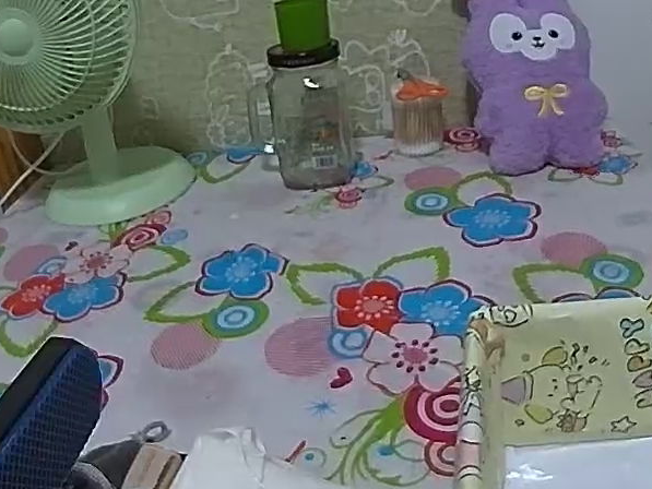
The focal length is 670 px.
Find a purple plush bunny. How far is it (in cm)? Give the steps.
Position in the image: (529, 54)
Opposite edges: (478, 88), (589, 64)
Size in pixels = √((589 - 478)² + (88 - 64)²) = 114 px
Real size ≈ 12.2 cm
Depth = focal length × real size / size in pixels = 670 × 12.2 / 114 = 71.7 cm
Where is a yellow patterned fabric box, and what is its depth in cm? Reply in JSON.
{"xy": [553, 373], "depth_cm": 30.5}
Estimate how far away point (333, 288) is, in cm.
51.1
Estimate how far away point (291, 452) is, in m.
0.354
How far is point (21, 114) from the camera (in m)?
0.571
